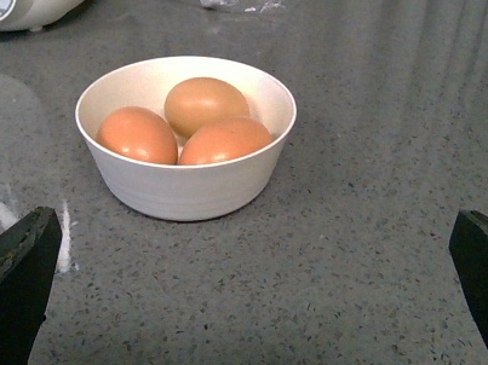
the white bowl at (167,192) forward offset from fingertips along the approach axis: 10.3 centimetres
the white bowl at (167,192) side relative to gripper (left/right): Left
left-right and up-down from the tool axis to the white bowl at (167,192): Left by 2.7 centimetres, then down by 7.6 centimetres
